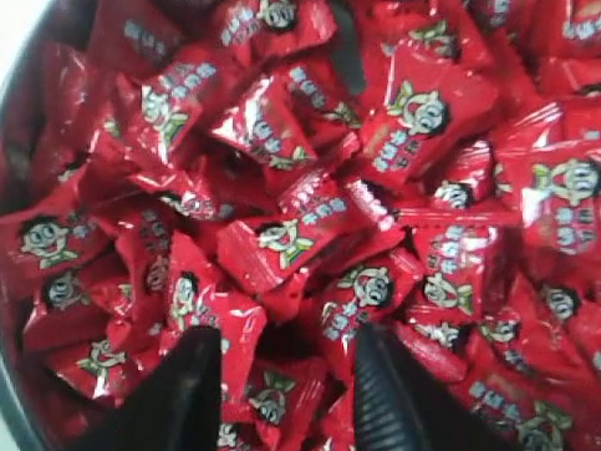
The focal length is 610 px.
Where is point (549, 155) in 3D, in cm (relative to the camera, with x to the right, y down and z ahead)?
(6.3, -1.8, 15.6)

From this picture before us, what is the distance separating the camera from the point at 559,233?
15.2 centimetres

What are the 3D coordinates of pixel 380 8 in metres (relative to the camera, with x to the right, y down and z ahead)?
(0.022, -0.061, 0.172)

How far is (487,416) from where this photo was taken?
0.166 m

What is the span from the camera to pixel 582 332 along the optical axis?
0.580 ft

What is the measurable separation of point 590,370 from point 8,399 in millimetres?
163

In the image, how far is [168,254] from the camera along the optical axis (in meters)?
0.186

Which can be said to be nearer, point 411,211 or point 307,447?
point 411,211

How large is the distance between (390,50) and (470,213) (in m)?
0.052

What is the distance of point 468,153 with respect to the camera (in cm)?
17.4

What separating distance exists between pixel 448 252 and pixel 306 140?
0.158 ft

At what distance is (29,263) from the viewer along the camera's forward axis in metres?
0.173

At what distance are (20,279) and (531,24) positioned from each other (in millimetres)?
159

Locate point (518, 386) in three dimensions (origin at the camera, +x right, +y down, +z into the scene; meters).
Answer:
(0.058, 0.043, 0.167)

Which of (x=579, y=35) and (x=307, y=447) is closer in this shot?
(x=579, y=35)

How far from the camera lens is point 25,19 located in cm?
16.3

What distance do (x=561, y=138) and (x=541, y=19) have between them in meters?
0.033

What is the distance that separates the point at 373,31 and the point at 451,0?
2.6 centimetres

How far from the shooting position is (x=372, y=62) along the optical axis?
0.598ft

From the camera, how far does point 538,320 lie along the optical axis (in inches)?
6.79
